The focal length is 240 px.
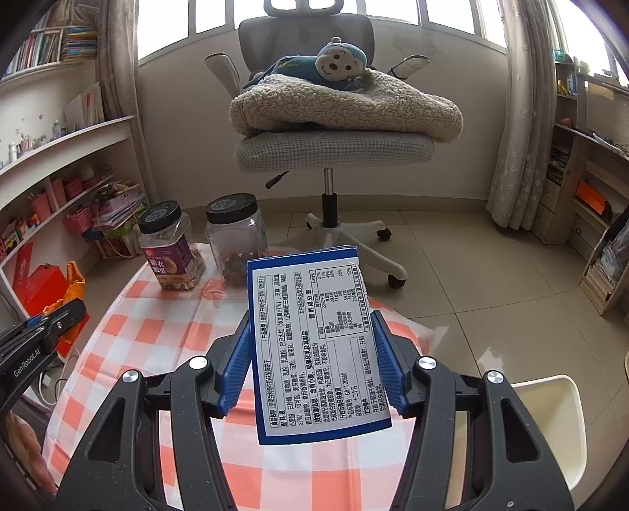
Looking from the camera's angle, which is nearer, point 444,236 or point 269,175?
point 444,236

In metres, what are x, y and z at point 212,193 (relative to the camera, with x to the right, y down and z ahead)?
(-0.579, -0.362, 1.257)

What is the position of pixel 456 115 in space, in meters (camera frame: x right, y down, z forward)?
(0.346, -0.345, 0.441)

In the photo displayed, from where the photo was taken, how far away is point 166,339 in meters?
0.35

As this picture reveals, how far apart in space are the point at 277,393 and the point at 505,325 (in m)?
0.85

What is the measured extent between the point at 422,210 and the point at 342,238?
2.400 feet

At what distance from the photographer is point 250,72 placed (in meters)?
0.69

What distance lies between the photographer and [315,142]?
1.394 ft

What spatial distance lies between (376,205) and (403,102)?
2.931 ft

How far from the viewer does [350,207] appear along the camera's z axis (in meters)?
1.30

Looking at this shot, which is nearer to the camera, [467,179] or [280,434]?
[280,434]

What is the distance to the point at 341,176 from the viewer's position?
1218mm

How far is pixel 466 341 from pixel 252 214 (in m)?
0.67

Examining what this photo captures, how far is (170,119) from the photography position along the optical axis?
0.98 m

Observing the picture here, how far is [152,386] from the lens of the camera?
0.209ft

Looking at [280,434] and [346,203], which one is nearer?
[280,434]

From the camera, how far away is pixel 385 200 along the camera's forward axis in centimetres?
126.9

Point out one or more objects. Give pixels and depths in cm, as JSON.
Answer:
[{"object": "blue-edged food box", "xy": [315, 342], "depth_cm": 10.0}]
